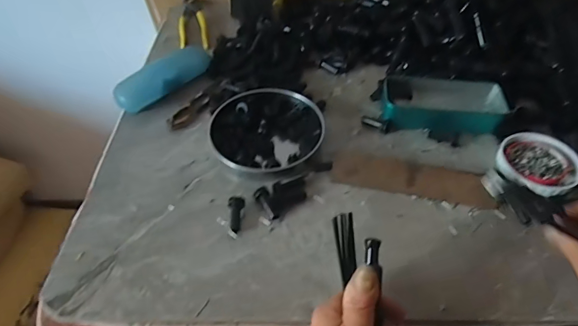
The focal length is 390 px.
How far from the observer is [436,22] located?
62.8 centimetres

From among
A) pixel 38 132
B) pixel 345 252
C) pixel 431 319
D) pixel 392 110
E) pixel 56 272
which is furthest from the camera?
pixel 38 132

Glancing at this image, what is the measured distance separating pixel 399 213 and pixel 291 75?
0.892 ft

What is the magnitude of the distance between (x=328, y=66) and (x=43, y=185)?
1.146m

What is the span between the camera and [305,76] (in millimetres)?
592

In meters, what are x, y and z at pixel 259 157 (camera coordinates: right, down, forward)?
(-0.037, -0.006, 0.492)

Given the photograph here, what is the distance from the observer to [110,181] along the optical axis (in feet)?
1.501

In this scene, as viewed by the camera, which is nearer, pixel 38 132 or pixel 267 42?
pixel 267 42

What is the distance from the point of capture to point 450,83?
0.538 m

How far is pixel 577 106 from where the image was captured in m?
0.506

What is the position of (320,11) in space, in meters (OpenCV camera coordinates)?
(0.058, -0.280, 0.727)

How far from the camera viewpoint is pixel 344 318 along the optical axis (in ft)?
0.980

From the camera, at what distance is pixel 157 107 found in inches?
22.40

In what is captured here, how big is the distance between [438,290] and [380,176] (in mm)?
137

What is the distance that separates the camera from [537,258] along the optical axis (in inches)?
15.18

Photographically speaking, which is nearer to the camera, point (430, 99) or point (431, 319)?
point (431, 319)

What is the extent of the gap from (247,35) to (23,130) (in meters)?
1.006

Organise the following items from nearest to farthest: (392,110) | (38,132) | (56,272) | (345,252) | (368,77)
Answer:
(345,252) < (56,272) < (392,110) < (368,77) < (38,132)

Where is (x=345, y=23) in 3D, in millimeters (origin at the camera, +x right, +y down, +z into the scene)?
(96, -238, 671)

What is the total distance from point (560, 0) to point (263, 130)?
566 mm

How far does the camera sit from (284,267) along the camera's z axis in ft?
1.259

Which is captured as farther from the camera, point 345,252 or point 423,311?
point 423,311

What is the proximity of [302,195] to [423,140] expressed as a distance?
0.184 metres
